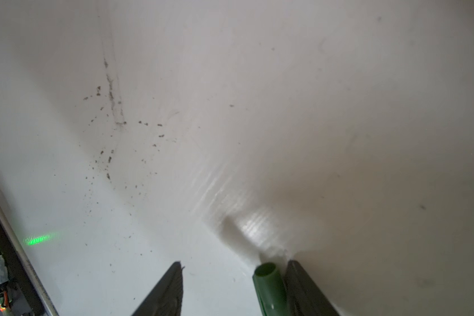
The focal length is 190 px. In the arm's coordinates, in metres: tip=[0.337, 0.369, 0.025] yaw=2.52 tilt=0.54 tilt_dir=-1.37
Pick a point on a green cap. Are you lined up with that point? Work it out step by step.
Green cap: pixel (270, 293)
Going straight down, the gripper lands at: (243, 255)
Error right in the image ≈ 0.018 m
Error up in the image ≈ -0.011 m
Image right, in the arm's axes = (cos(yaw), sin(yaw)) = (cos(2.52), sin(2.52)) = (-0.813, 0.582)
Image up, in the arm's axes = (-sin(yaw), cos(yaw)) = (-0.582, -0.813)
Move = error right · image right + error up · image up = 0.018 · (-0.813, 0.582) + (-0.011) · (-0.582, -0.813) = (-0.008, 0.019) m
Target = tip + move = (0.337, 0.369) + (-0.008, 0.019) = (0.329, 0.388) m
Length of the move = √((-0.008)² + 0.019²) = 0.021 m
Lined up (within 0.02 m)? 0.021 ≥ 0.02, so no
